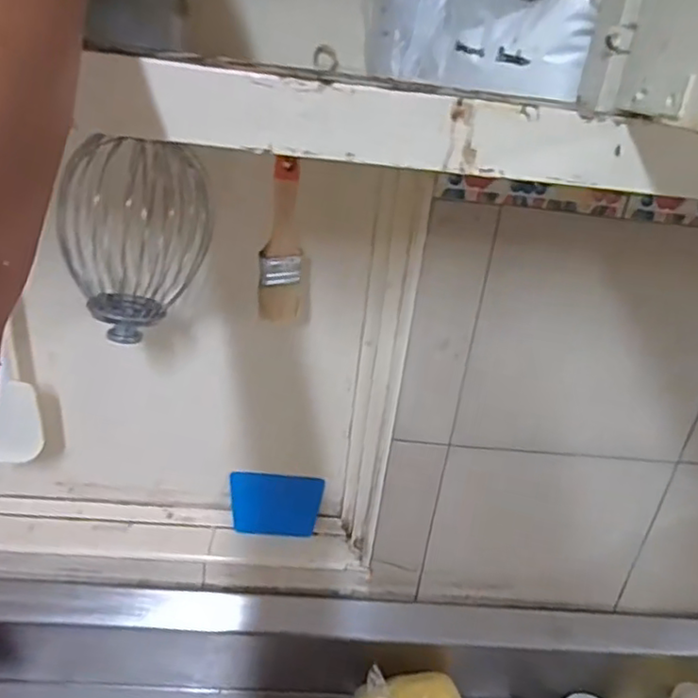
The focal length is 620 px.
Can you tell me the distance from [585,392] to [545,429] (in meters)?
0.066

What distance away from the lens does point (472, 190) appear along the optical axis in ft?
2.013

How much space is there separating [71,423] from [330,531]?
15.03 inches

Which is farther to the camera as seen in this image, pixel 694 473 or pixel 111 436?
pixel 111 436

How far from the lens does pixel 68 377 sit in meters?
0.803

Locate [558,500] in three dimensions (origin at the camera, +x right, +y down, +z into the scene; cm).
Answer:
(27.8, 20.1, 80.0)

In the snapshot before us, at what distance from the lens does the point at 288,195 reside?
62.2 centimetres

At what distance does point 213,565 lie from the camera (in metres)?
0.846

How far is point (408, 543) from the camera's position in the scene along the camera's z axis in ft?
2.706

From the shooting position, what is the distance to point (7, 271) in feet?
0.739

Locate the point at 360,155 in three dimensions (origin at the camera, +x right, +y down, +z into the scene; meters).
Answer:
(0.007, -0.116, 0.371)

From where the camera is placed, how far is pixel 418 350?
69.3cm

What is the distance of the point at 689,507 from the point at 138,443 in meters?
0.747

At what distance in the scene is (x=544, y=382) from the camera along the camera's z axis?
2.381 feet

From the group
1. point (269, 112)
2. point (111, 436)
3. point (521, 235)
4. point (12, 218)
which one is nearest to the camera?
point (12, 218)

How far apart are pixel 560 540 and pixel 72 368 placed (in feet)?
2.248

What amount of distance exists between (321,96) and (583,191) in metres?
0.354

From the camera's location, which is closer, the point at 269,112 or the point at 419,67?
the point at 269,112

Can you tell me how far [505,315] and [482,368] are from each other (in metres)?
0.068

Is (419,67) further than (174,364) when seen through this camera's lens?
No

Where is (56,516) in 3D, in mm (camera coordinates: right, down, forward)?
(-402, 231, 858)

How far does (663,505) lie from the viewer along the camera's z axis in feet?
2.602

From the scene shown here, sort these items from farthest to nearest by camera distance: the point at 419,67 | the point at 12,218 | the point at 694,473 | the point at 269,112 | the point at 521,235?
the point at 694,473
the point at 521,235
the point at 419,67
the point at 269,112
the point at 12,218
